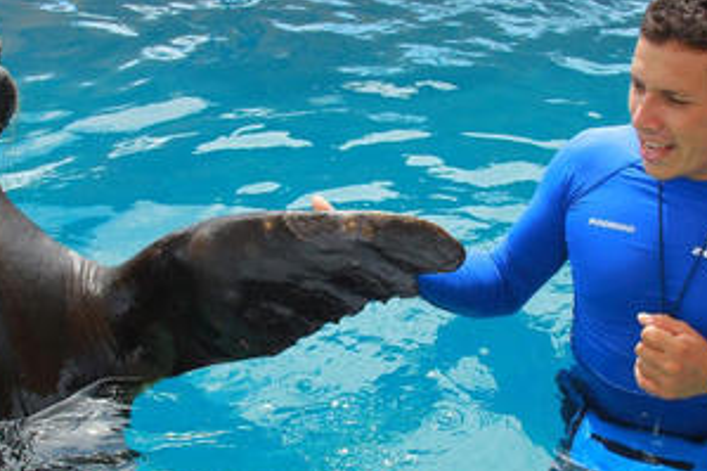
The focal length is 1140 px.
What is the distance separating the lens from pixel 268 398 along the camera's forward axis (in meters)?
3.94

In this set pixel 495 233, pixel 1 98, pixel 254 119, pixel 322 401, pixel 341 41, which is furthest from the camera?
pixel 341 41

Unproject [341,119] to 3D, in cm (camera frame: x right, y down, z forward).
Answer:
(-6, -59, 590)

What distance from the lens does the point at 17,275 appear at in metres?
3.00

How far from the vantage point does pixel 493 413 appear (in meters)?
3.95

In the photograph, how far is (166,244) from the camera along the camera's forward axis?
3023 mm

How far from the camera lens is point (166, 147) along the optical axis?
5.54m

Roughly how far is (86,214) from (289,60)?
2.06 meters

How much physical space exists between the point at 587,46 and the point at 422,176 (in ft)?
7.04

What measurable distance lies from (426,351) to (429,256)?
4.87 ft

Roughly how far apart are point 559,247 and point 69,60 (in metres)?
4.07

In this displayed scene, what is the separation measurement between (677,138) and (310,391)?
67.9 inches

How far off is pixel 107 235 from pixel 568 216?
235cm

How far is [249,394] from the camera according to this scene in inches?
156

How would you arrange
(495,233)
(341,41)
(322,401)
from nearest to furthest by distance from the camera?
(322,401) → (495,233) → (341,41)

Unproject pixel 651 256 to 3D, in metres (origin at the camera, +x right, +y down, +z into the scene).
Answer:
(0.75, 0.05, 2.92)

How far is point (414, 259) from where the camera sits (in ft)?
9.22

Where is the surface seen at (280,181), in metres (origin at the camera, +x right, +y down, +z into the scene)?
(-0.34, -0.25, 5.25)

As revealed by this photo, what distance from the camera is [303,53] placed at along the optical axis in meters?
6.74

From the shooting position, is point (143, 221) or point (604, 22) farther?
point (604, 22)

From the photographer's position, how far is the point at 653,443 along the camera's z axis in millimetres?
2988

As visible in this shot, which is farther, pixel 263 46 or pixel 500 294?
pixel 263 46

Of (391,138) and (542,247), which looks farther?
(391,138)
